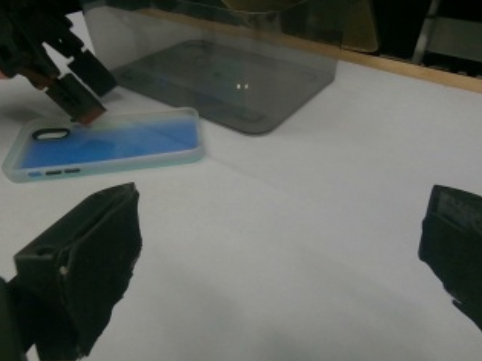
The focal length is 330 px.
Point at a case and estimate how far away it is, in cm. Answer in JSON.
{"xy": [60, 149], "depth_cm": 27.0}
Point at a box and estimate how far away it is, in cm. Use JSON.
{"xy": [202, 55], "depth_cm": 26.5}
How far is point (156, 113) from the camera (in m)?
0.313
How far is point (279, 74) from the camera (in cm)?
26.1
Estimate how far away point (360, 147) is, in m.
0.273
